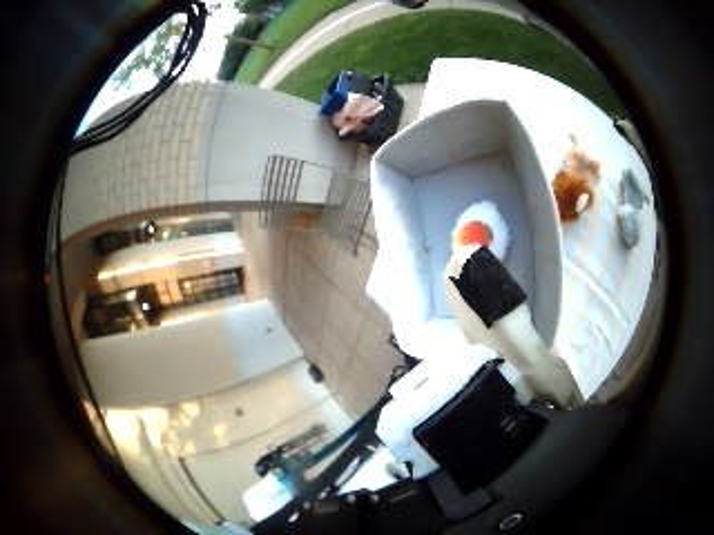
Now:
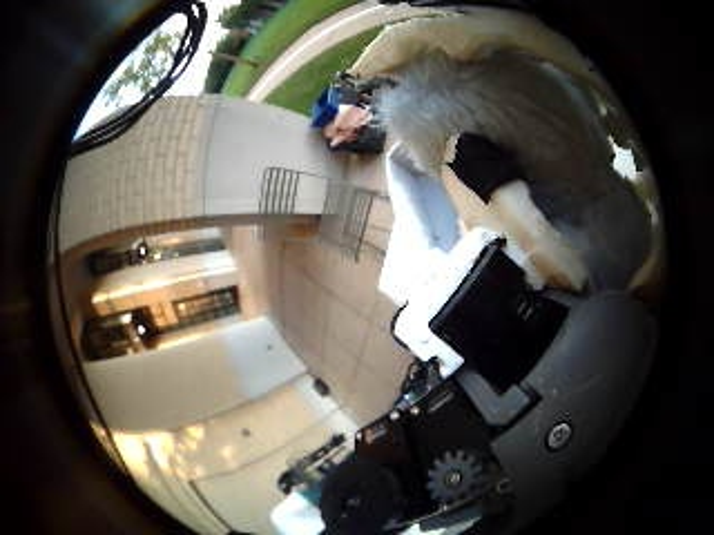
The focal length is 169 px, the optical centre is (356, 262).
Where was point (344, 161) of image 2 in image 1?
[352, 151]
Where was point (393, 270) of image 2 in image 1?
[381, 275]
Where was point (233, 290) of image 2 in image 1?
[238, 271]
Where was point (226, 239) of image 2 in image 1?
[235, 220]
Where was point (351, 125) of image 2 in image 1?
[360, 115]
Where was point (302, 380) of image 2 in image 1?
[298, 364]
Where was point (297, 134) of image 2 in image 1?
[305, 122]
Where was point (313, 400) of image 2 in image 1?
[307, 385]
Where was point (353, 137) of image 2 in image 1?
[362, 127]
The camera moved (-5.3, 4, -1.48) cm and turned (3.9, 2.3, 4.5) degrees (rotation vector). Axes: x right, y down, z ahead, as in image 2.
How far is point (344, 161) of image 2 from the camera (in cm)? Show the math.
Match in image 1: (352, 151)
Lens distortion: too large to triangulate
Depth ≈ 145.7 cm
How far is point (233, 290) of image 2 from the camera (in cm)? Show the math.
Match in image 1: (238, 271)
Lens distortion: too large to triangulate
Depth ≈ 518.5 cm
